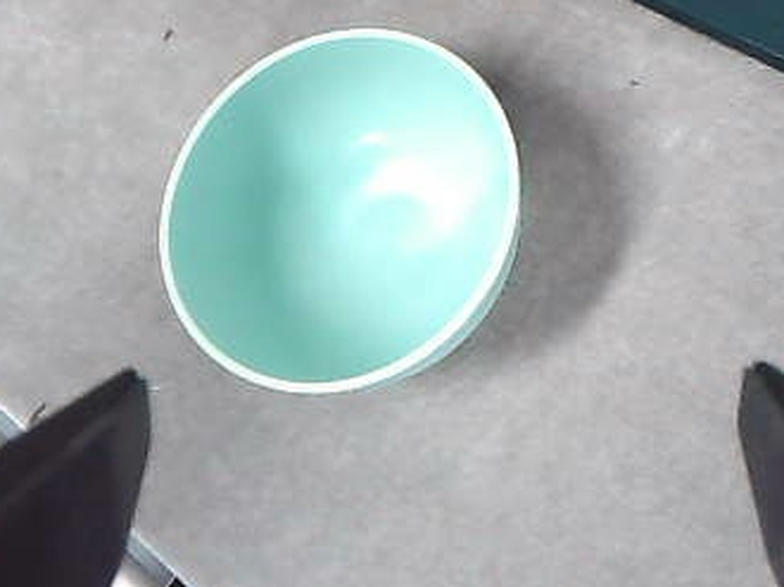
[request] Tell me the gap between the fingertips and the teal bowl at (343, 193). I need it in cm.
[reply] 26.9 cm
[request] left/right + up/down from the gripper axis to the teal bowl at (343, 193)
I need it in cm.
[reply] 3.7 cm left, 8.6 cm down
